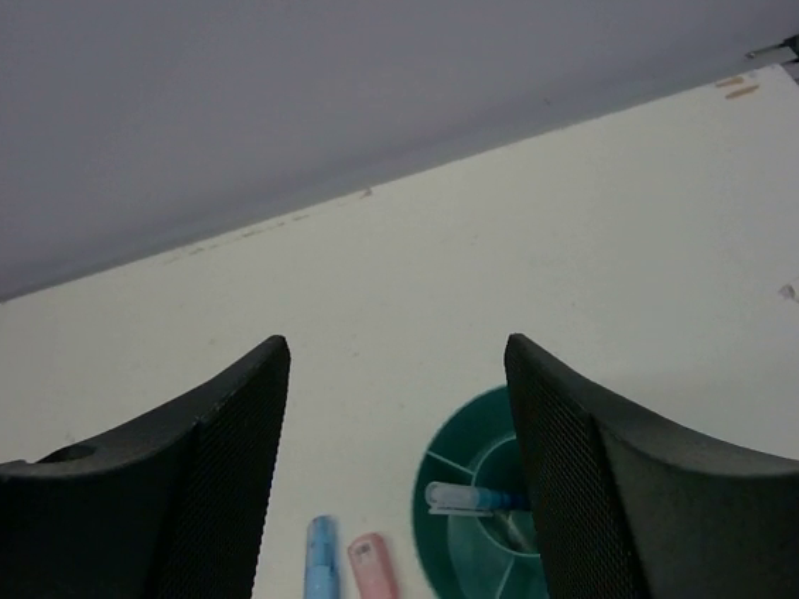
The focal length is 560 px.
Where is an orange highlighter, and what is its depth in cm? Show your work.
Pixel: (368, 553)
Edge pixels: (353, 574), (390, 563)
Apparent size = √((390 - 353)² + (574 - 563)²) = 39 px
Physical size ≈ 2.8 cm
Depth = focal length × physical size / apparent size = 560 × 2.8 / 39 = 40.2 cm
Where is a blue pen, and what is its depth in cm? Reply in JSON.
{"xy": [321, 574], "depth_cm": 40.7}
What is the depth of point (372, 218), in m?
0.626
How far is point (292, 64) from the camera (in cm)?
56.2
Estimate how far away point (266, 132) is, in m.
0.626
